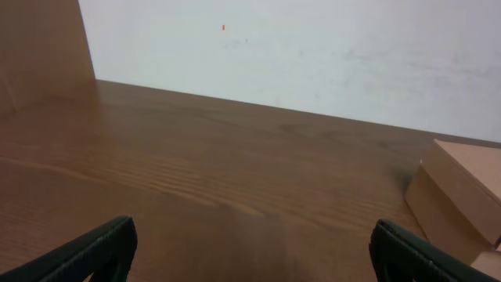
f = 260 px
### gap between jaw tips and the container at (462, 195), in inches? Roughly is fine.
11 in

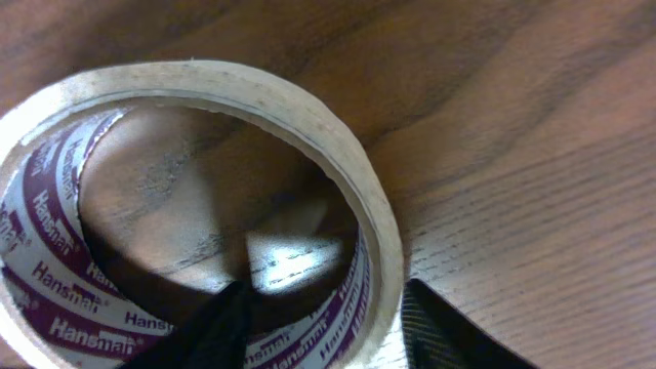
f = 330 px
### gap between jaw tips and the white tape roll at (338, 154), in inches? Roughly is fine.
2 in

